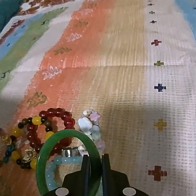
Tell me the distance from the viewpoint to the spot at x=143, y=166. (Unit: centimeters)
The spot at x=143, y=166 has a depth from the camera of 15.7 centimeters.
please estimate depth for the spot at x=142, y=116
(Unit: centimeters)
Looking through the camera, the spot at x=142, y=116 is about 19.6 centimeters away.
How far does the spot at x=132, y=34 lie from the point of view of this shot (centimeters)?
Seen from the camera, the spot at x=132, y=34 lies at a depth of 32.9 centimeters.
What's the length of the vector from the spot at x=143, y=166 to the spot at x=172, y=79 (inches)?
The spot at x=143, y=166 and the spot at x=172, y=79 sit about 5.2 inches from each other.
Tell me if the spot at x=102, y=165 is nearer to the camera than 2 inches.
No
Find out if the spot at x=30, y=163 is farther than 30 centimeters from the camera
No
